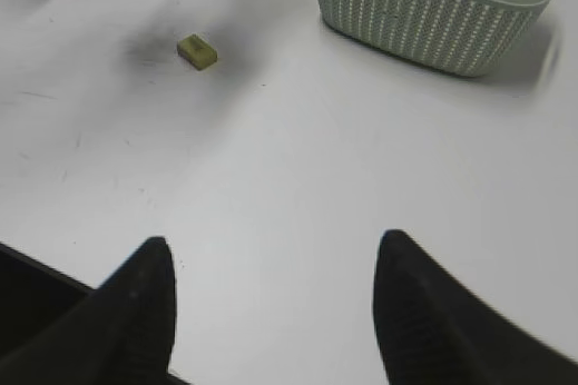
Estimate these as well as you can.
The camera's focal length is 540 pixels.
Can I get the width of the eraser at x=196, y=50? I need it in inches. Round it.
1 in
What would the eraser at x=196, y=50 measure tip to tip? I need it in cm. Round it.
4 cm
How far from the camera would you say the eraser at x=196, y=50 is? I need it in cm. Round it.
48 cm
